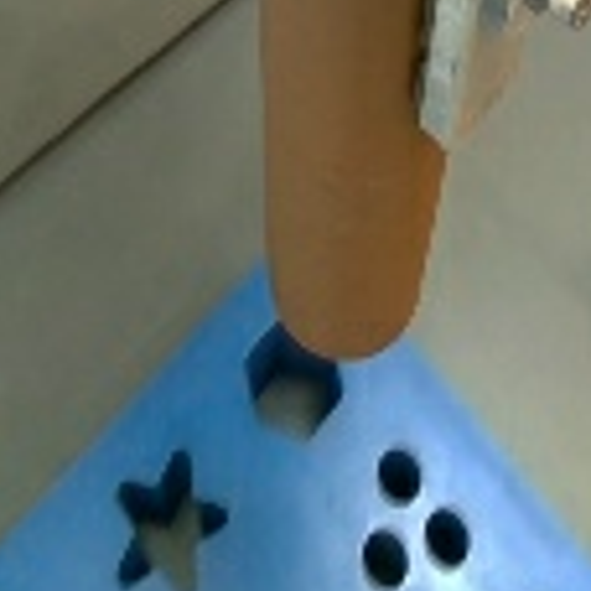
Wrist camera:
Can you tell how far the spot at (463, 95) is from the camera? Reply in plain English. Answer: 13.3 cm, roughly.
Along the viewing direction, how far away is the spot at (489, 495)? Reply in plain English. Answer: Around 34.1 cm.
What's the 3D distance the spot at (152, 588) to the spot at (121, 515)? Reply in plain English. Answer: Roughly 2.5 cm.
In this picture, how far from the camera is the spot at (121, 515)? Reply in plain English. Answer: Looks like 33.6 cm.
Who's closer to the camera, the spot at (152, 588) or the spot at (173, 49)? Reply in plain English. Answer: Closer: the spot at (152, 588)
